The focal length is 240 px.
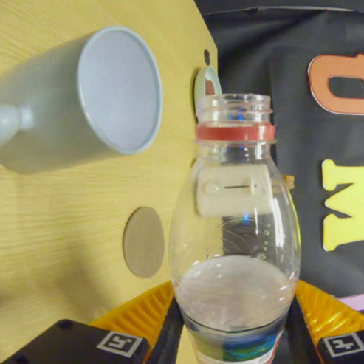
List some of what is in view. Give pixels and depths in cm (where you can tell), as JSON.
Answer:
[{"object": "wooden table", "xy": [13, 242]}, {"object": "bottle", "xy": [234, 228], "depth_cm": 9.0}]

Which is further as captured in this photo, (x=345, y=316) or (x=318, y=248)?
(x=318, y=248)

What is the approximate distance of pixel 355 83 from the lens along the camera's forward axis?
69.6cm

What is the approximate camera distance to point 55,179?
20.4cm

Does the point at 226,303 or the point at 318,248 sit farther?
the point at 318,248

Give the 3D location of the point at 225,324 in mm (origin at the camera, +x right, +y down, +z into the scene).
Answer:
(16, 75, 92)

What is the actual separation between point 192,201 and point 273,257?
0.137 feet

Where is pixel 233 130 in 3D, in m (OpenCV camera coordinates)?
(0.019, -0.022, 0.087)

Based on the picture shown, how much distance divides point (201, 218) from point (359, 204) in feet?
2.795

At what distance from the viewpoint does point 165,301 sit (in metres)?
0.114

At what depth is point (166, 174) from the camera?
0.413 meters

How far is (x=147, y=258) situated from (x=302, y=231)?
612 mm

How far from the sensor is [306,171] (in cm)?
73.0

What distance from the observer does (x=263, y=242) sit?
88 millimetres

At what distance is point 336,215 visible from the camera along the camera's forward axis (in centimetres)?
70.1

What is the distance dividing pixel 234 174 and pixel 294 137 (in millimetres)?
762

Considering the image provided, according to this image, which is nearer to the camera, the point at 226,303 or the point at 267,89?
the point at 226,303

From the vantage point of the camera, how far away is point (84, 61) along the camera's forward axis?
0.098 meters
